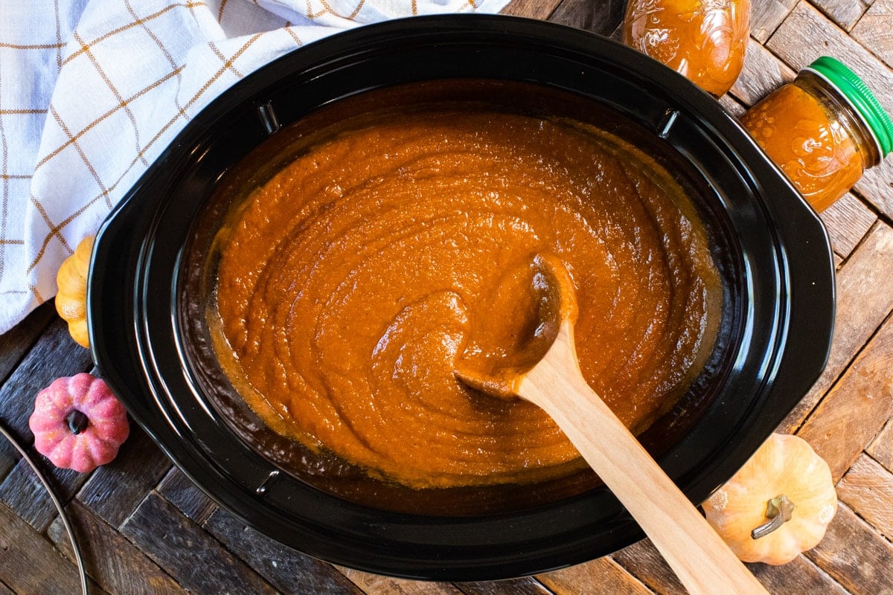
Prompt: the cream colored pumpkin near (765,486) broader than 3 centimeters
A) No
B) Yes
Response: B

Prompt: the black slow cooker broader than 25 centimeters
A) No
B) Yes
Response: B

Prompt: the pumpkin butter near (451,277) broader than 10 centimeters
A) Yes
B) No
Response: A

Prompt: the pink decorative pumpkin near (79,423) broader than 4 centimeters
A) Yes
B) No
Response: A

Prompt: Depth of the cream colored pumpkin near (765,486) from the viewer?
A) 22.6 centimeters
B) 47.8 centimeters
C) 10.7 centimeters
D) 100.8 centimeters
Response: B

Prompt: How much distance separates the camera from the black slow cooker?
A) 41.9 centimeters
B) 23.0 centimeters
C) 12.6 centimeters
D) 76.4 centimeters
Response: A

